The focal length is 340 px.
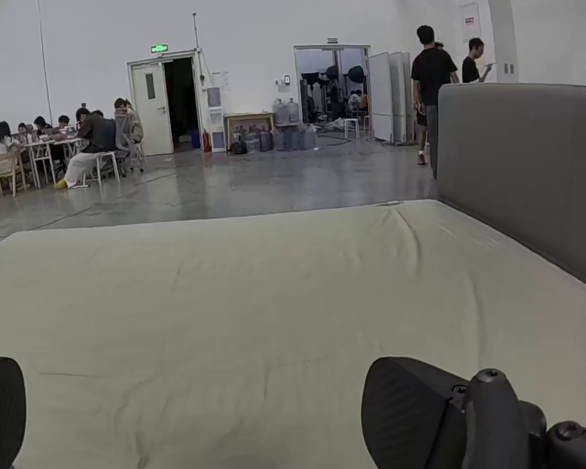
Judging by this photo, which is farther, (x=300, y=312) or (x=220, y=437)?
(x=300, y=312)

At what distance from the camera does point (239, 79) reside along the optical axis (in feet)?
20.96

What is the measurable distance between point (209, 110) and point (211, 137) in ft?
1.77

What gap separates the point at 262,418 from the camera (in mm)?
501

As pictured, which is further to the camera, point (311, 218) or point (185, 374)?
point (311, 218)

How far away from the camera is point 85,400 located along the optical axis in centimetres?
47.9

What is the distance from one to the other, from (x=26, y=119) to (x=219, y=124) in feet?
14.41

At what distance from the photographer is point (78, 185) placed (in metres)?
4.23

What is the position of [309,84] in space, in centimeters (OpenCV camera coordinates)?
(48.8, -321.6, 707.3)

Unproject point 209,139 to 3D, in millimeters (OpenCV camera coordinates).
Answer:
(-1637, -1924, 6578)

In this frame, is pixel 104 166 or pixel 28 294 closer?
pixel 28 294

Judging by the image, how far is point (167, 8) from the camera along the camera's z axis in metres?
5.53

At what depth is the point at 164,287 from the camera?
865mm

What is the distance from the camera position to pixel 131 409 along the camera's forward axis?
1.589 feet

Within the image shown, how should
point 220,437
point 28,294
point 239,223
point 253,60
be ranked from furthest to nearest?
point 253,60 > point 239,223 > point 28,294 > point 220,437

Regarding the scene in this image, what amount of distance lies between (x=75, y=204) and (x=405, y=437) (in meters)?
4.23

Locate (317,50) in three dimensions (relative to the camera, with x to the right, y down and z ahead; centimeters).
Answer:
(71.4, -387.2, 669.5)

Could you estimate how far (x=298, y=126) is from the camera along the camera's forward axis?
21.032 ft

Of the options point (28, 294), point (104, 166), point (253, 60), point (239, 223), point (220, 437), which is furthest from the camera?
point (253, 60)

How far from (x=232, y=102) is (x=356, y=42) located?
3049 millimetres

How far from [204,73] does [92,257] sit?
6233mm

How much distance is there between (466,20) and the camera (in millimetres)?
6398

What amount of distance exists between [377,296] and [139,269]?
0.68 meters
